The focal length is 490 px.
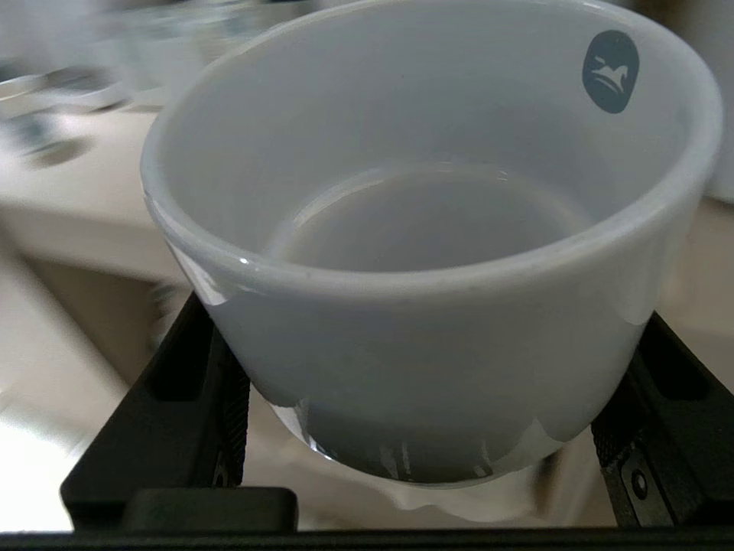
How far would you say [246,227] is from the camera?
10.8cm

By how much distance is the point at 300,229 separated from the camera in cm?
12.2

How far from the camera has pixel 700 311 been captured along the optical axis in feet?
1.21

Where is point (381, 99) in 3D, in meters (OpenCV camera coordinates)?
(0.003, -0.042, 0.118)

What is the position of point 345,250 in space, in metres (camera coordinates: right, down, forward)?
(-0.005, -0.006, 0.122)

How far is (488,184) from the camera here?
12.3 cm

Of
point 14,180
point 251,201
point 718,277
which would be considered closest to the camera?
point 251,201

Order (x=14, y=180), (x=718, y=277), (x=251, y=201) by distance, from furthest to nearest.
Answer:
(x=14, y=180) > (x=718, y=277) > (x=251, y=201)

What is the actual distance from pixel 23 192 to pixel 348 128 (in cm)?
68.4

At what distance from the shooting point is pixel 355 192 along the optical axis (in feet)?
0.42

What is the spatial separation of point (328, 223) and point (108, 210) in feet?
1.78

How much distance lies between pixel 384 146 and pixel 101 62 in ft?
2.39

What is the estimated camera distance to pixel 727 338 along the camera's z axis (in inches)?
14.34

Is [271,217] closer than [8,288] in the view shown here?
Yes

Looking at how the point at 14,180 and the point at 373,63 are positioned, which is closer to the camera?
the point at 373,63

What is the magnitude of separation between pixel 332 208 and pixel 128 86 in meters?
0.72

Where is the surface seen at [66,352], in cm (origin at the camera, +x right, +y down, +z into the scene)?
(-51.1, 13.0, 83.6)

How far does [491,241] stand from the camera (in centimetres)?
11.9

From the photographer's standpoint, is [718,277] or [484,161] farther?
[718,277]

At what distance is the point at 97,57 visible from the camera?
0.69m

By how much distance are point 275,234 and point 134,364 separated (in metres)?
0.97

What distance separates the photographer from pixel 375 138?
124 mm
